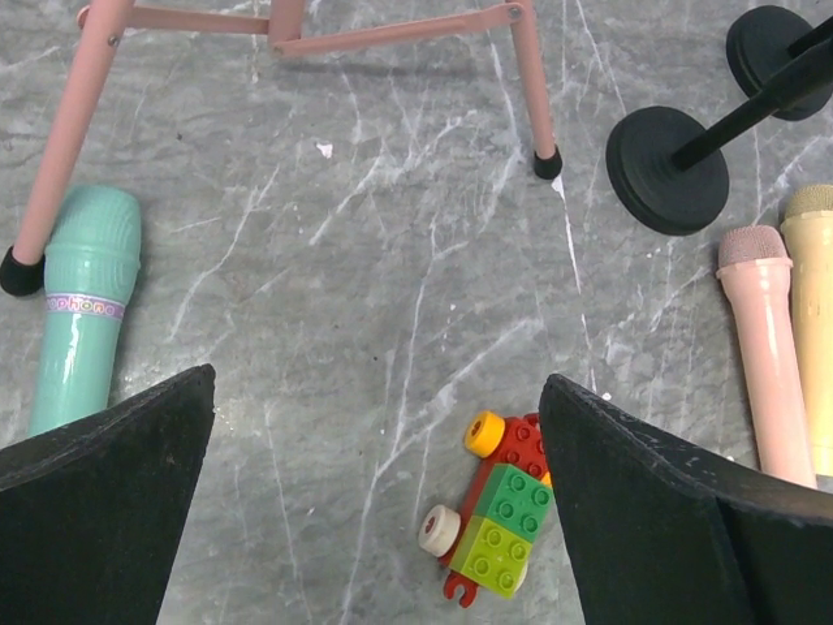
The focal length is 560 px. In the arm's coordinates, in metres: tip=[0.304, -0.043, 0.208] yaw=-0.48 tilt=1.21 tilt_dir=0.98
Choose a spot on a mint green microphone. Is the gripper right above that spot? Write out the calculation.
Mint green microphone: pixel (90, 270)
Where the gripper would land: (293, 441)
Offset right in the image ≈ -0.111 m
Offset up in the image ≈ 0.077 m
Image right, in the arm's axes = (cos(yaw), sin(yaw)) = (cos(-0.48), sin(-0.48)) = (0.887, -0.462)
Image up, in the arm's axes = (-sin(yaw), cos(yaw)) = (0.462, 0.887)
Move = offset right × image right + offset up × image up = -0.111 × (0.887, -0.462) + 0.077 × (0.462, 0.887) = (-0.063, 0.120) m
Goal = tip + move = (0.304, -0.043) + (-0.063, 0.120) = (0.241, 0.077) m
Length of the move = √((-0.063)² + 0.120²) = 0.136 m
Lined up (within 0.02 m)? 0.136 ≥ 0.02, so no
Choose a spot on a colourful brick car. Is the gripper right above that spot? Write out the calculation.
Colourful brick car: pixel (478, 539)
Where the gripper would land: (293, 441)
Offset right in the image ≈ 0.096 m
Offset up in the image ≈ -0.052 m
Image right, in the arm's axes = (cos(yaw), sin(yaw)) = (cos(-0.48), sin(-0.48)) = (0.887, -0.462)
Image up, in the arm's axes = (-sin(yaw), cos(yaw)) = (0.462, 0.887)
Move = offset right × image right + offset up × image up = 0.096 × (0.887, -0.462) + (-0.052) × (0.462, 0.887) = (0.061, -0.090) m
Goal = tip + move = (0.304, -0.043) + (0.061, -0.090) = (0.365, -0.133) m
Length of the move = √(0.061² + (-0.090)²) = 0.109 m
Lined up (within 0.02 m)? 0.109 ≥ 0.02, so no
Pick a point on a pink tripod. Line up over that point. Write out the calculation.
Pink tripod: pixel (279, 31)
Where the gripper would land: (293, 441)
Offset right in the image ≈ -0.031 m
Offset up in the image ≈ 0.232 m
Image right, in the arm's axes = (cos(yaw), sin(yaw)) = (cos(-0.48), sin(-0.48)) = (0.887, -0.462)
Image up, in the arm's axes = (-sin(yaw), cos(yaw)) = (0.462, 0.887)
Move = offset right × image right + offset up × image up = -0.031 × (0.887, -0.462) + 0.232 × (0.462, 0.887) = (0.080, 0.220) m
Goal = tip + move = (0.304, -0.043) + (0.080, 0.220) = (0.384, 0.177) m
Length of the move = √(0.080² + 0.220²) = 0.234 m
Lined up before moving (within 0.02 m)? 0.234 ≥ 0.02, so no
